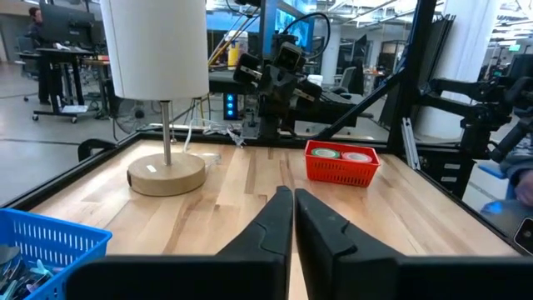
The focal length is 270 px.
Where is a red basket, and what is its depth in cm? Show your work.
Position in the image: (341, 169)
Edges: (305, 159), (377, 168)
Size in pixels = sqrt((377 - 305)^2 + (168 - 159)^2) = 73 px
Real size: about 15.1 cm
Distance = focal length * real size / size in pixels = 270 * 15.1 / 73 = 55.8 cm
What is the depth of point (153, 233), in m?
0.404
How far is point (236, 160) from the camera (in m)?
0.676
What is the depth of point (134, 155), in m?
0.669
